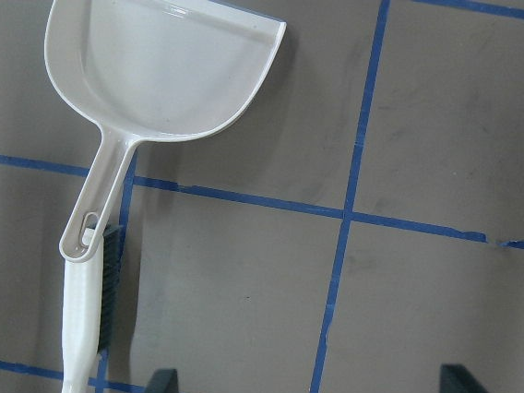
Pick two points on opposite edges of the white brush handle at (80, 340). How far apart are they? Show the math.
Physical size ≈ 3.5 cm
Edges: (62, 339), (97, 342)
Apparent size = √((97 - 62)² + (342 - 339)²) = 35 px
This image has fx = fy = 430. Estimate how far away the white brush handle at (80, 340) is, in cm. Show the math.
Depth = focal length · physical size / apparent size = 430 · 3.5 / 35 = 43.0 cm
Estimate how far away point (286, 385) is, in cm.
48.5
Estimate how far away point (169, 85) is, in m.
0.46
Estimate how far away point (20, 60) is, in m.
0.47
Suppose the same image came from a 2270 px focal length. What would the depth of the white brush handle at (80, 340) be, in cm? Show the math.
Depth = focal length · physical size / apparent size = 2270 · 3.5 / 35 = 227.0 cm
